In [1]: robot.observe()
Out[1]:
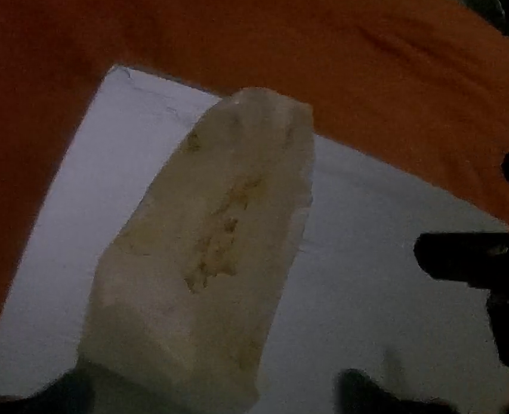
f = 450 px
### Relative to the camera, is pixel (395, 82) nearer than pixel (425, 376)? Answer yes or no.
no

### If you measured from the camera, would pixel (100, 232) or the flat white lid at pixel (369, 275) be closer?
pixel (100, 232)

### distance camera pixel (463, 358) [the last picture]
about 27.7 cm

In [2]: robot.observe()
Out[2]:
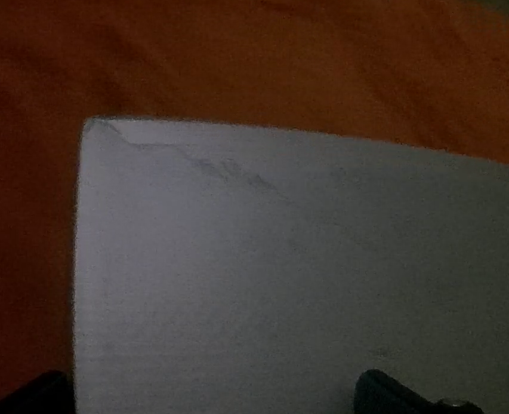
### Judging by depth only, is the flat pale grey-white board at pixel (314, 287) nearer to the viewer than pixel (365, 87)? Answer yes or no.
yes

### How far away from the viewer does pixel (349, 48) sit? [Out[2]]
about 52.1 cm

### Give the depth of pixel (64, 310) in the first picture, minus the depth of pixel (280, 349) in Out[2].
7.3 cm

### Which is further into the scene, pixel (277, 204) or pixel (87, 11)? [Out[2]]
pixel (87, 11)

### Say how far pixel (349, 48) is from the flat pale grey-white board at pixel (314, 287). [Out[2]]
about 44.4 cm

